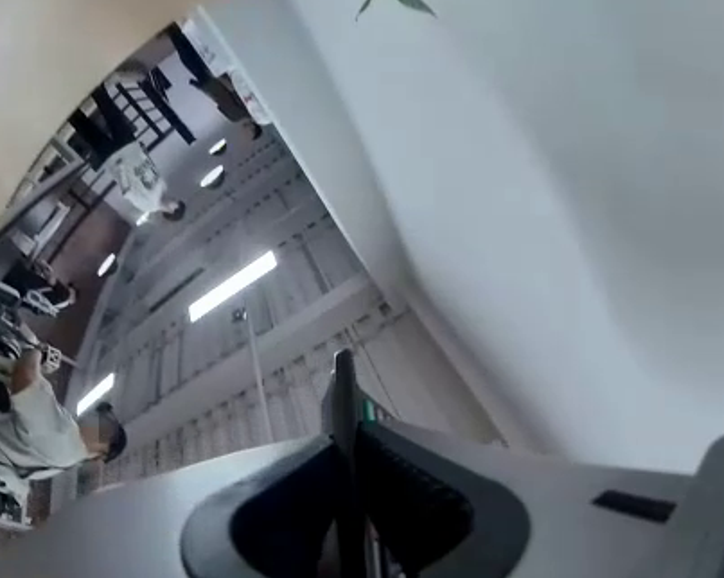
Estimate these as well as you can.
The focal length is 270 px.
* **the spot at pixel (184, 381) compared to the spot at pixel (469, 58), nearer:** spot at pixel (469, 58)
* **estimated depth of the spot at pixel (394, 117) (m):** 0.73
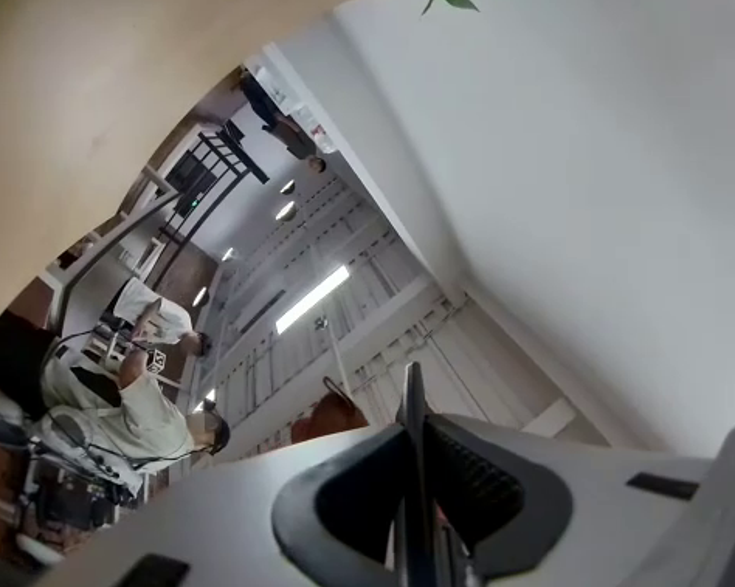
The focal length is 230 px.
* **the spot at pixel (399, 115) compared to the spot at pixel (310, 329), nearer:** spot at pixel (399, 115)
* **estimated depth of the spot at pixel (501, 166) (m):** 0.63
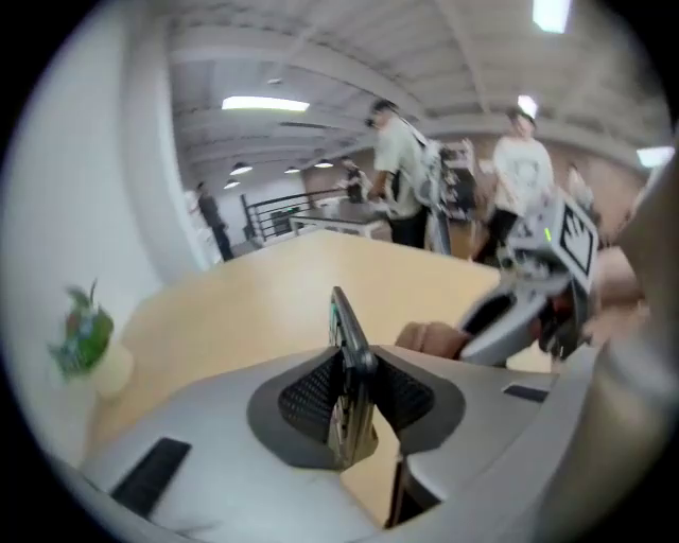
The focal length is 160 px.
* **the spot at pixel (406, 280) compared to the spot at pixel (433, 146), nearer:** spot at pixel (406, 280)
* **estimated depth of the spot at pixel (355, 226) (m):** 1.07
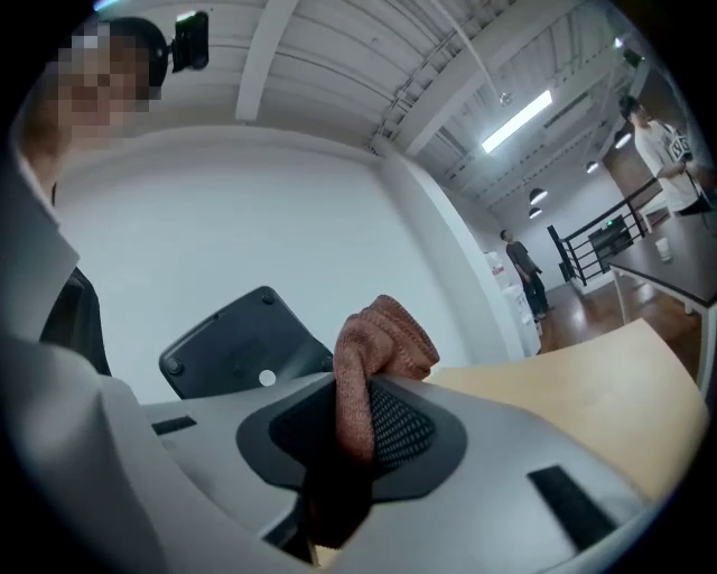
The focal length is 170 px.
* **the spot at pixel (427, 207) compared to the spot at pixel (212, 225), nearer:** spot at pixel (212, 225)
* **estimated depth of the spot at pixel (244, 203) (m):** 0.73
